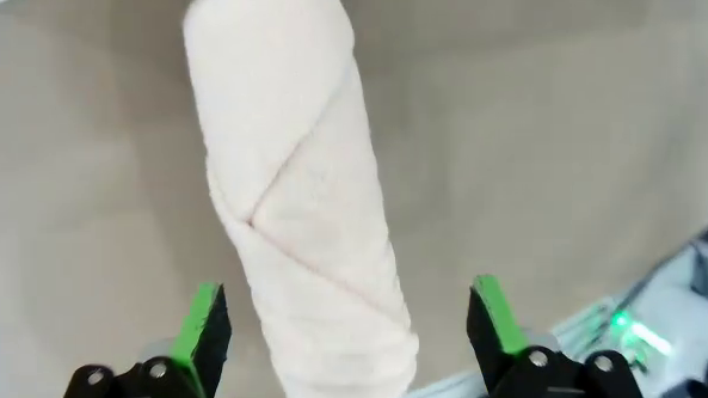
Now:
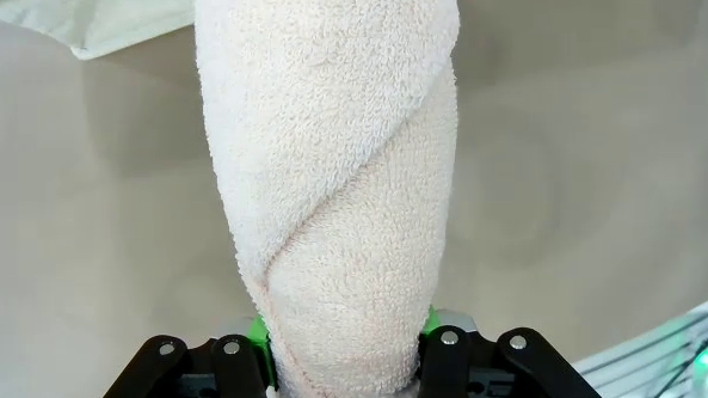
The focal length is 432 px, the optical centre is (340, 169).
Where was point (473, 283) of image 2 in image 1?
[433, 272]
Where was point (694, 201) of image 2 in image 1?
[637, 179]
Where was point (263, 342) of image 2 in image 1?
on the gripper
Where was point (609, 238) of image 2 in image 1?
[562, 218]
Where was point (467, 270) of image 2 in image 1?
[427, 259]
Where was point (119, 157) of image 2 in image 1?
[6, 140]
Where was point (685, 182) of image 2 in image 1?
[631, 161]
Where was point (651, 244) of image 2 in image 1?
[598, 222]
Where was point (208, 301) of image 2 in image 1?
[129, 314]
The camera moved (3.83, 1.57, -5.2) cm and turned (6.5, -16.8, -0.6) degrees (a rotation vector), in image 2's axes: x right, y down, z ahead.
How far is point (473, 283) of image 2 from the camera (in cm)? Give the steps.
Same point in image 1: (433, 272)
Lens distortion: too large to triangulate
Depth ≈ 27.3 cm
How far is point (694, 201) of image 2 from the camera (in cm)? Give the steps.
Same point in image 1: (637, 179)
Lens distortion: too large to triangulate
Depth ≈ 27.0 cm
